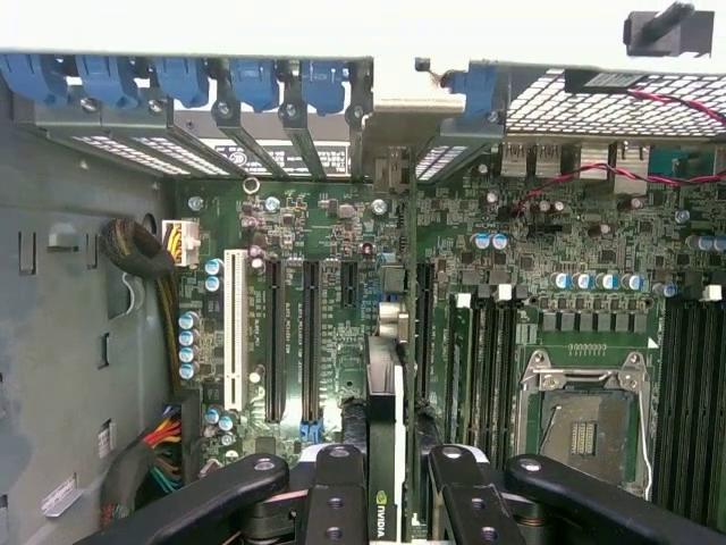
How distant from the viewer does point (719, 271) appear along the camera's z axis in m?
0.25

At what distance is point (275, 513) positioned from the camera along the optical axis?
9.2 cm

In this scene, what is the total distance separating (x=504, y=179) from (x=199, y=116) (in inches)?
6.50

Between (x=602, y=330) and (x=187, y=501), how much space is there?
23.3 cm

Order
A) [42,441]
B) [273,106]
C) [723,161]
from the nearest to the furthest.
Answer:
[273,106], [42,441], [723,161]

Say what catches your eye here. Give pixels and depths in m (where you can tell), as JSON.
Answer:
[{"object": "processor socket", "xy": [584, 419], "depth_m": 0.254}, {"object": "gpu", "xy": [387, 399]}]

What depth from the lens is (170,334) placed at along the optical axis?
24.1cm

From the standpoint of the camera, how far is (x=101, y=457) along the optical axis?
0.19 metres

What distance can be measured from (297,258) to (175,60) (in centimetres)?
13.6

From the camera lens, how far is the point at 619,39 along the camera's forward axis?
9.5 cm

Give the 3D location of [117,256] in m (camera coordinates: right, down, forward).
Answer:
(-0.100, -0.009, 0.180)

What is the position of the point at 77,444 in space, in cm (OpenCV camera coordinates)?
(-11.1, 6.5, 17.2)

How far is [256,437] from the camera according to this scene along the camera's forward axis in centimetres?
25.2

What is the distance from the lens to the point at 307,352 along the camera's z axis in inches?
9.81

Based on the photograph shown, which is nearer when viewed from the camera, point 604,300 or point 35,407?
point 35,407

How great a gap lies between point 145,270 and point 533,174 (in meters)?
0.20

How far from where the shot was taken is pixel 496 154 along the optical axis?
0.23 m

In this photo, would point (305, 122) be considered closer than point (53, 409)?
Yes
